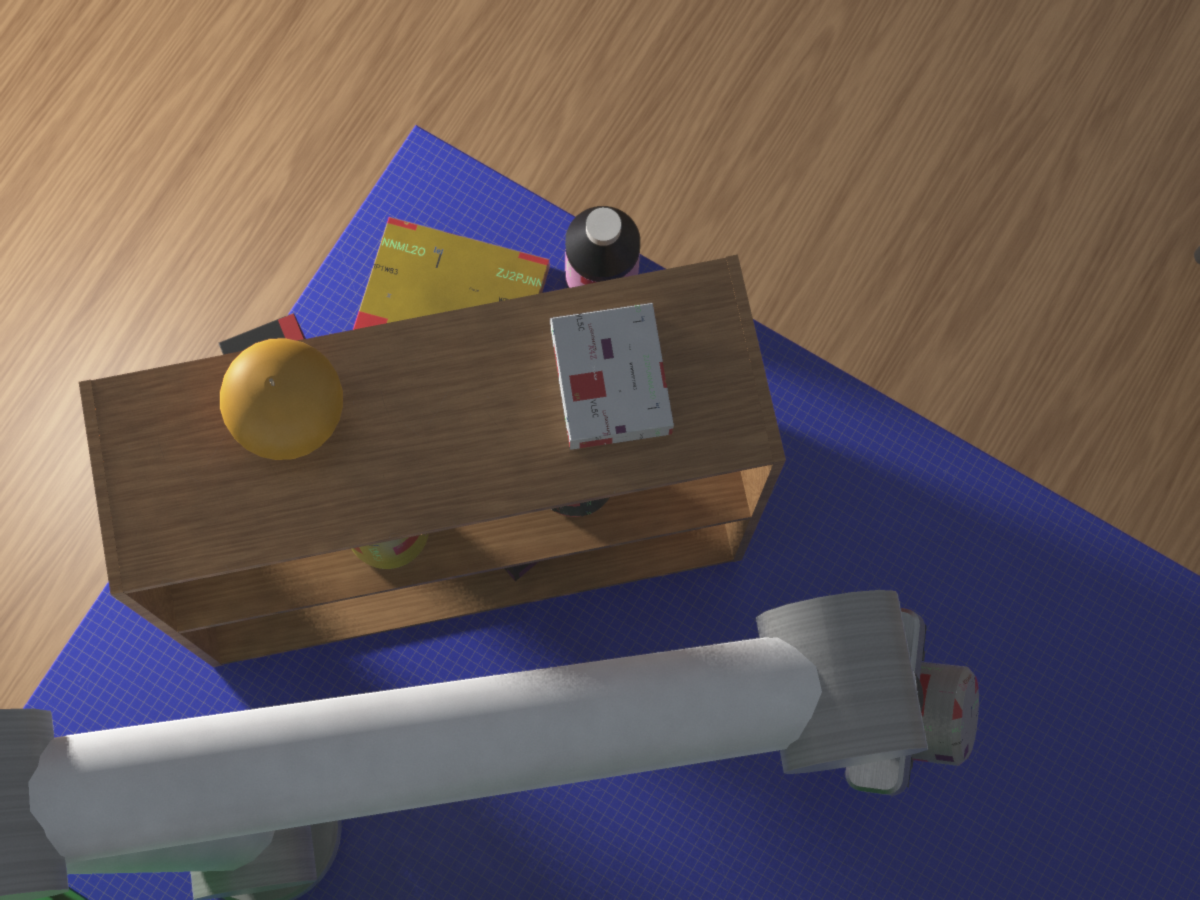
camera-to-bottle at (601, 246) distance	1.72 m
nearer item, point (906, 420) vs the box at (611, 376)	the box at (611, 376)
greater camera distance (point (652, 238), point (642, 557))	point (652, 238)
point (649, 238) depth value	2.64 m
which nearer point (437, 727) or point (699, 522)	point (437, 727)
depth reading for point (683, 863)	1.72 m
dist the box at (611, 376) to the bottle at (601, 246)	0.35 m
